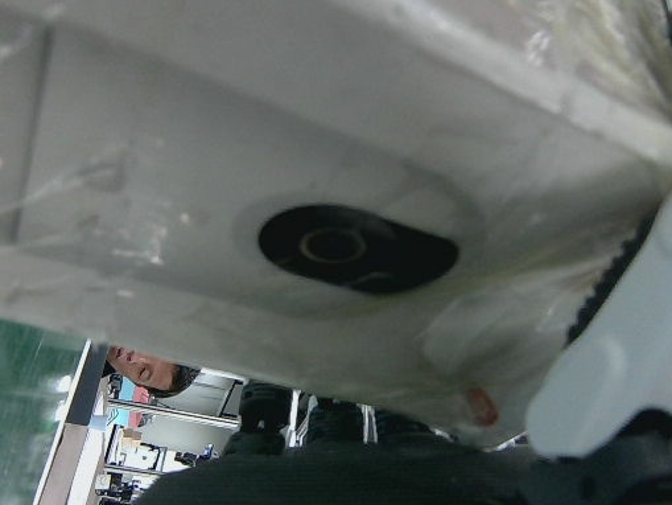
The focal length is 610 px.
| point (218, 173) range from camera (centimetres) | 9.4 |
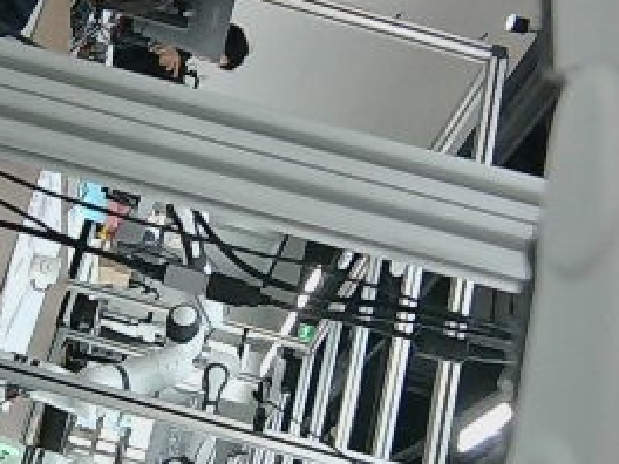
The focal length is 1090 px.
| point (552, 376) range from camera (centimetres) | 8.6 |
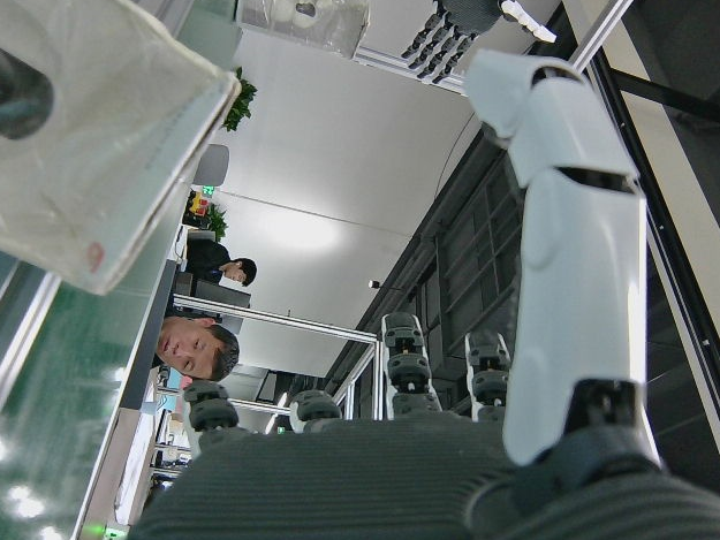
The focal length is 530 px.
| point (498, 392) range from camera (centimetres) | 20.6 |
